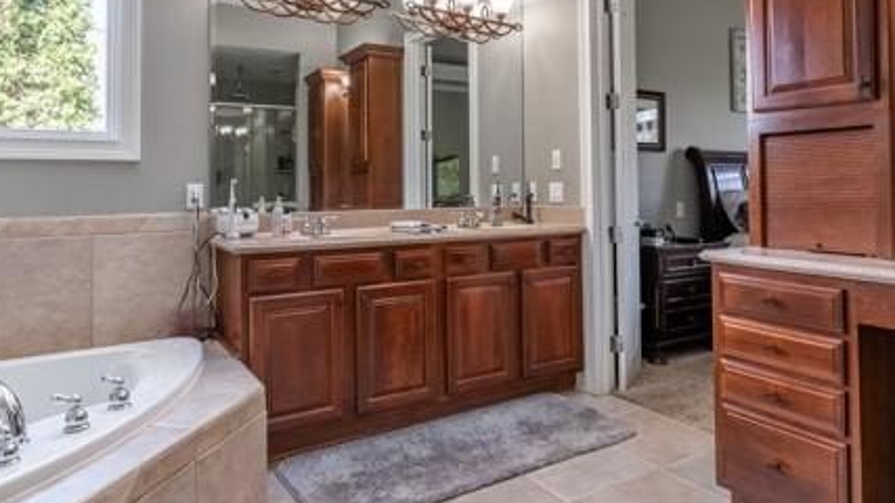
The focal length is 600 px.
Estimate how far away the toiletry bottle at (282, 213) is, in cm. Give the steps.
Endpoints: (280, 195), (280, 236)
Physical size ≈ 19.9 cm
Size in pixels = 236 − 195 = 41 px
Depth = focal length × physical size / size in pixels = 600 × 19.9 / 41 = 291.2 cm
